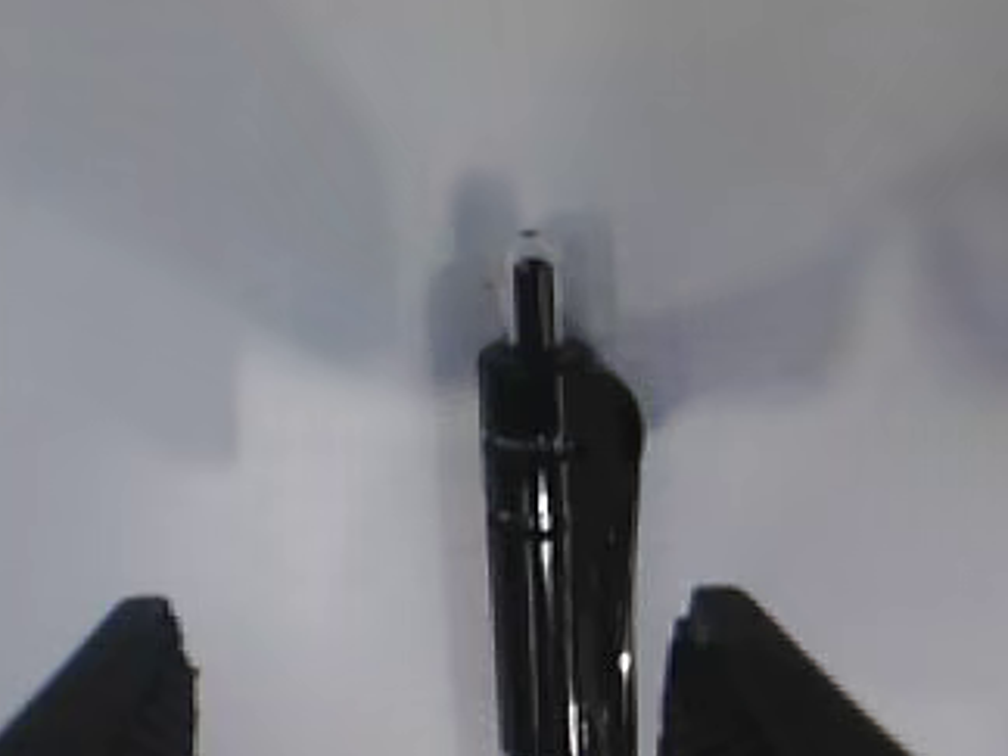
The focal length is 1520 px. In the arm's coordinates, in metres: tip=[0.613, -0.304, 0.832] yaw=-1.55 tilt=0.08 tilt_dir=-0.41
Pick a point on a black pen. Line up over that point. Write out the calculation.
Black pen: pixel (558, 658)
Spot straight below the gripper: (402, 443)
Error right in the picture: about 0.016 m
Error up in the picture: about -0.019 m
Picture right, in the arm's axes = (cos(yaw), sin(yaw)) = (cos(-1.55), sin(-1.55)) = (0.021, -1.000)
Picture up, in the arm's axes = (-sin(yaw), cos(yaw)) = (1.000, 0.021)
Move = error right * picture right + error up * picture up = 0.016 * (0.021, -1.000) + (-0.019) * (1.000, 0.021) = (-0.019, -0.016) m
Goal = tip + move = (0.613, -0.304) + (-0.019, -0.016) = (0.594, -0.320) m
Distance to move = sqrt((-0.019)^2 + (-0.016)^2) = 0.025 m
Lined up before the move (within 0.02 m)? 0.025 >= 0.02, so no
